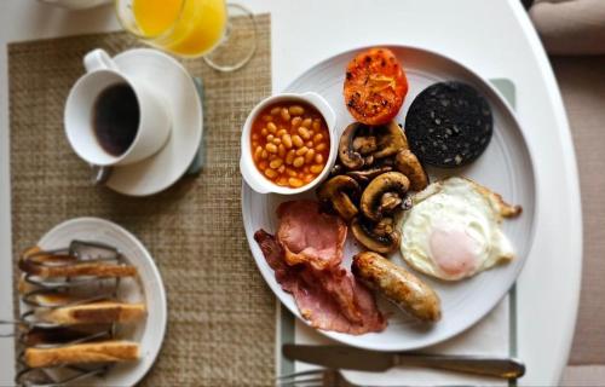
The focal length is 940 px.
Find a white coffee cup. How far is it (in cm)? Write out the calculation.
Pixel: (86, 114)
Edge pixels: (80, 78), (150, 155)
Size in the image = √((150 - 80)² + (155 - 78)²) = 104 px
Physical size ≈ 9.6 cm
Distance from the camera = focal length × physical size / size in the image = 940 × 9.6 / 104 = 86.8 cm
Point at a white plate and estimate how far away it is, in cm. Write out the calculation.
Pixel: (487, 172)
Edge pixels: (409, 48), (438, 341)
Size in the image = √((438 - 409)² + (341 - 48)²) = 294 px
Physical size ≈ 25.8 cm
Distance from the camera = focal length × physical size / size in the image = 940 × 25.8 / 294 = 82.5 cm
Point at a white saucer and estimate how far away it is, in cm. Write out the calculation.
Pixel: (180, 116)
Edge pixels: (156, 192), (166, 55)
Size in the image = √((166 - 156)² + (192 - 55)²) = 137 px
Physical size ≈ 13.2 cm
Distance from the camera = focal length × physical size / size in the image = 940 × 13.2 / 137 = 90.6 cm
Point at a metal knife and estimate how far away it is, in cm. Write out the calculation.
Pixel: (403, 358)
Edge pixels: (284, 353), (524, 368)
Size in the image = √((524 - 284)² + (368 - 353)²) = 240 px
Physical size ≈ 21.6 cm
Distance from the camera = focal length × physical size / size in the image = 940 × 21.6 / 240 = 84.6 cm
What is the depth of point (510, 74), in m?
0.83
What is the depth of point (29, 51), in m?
0.96
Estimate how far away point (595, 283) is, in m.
0.91
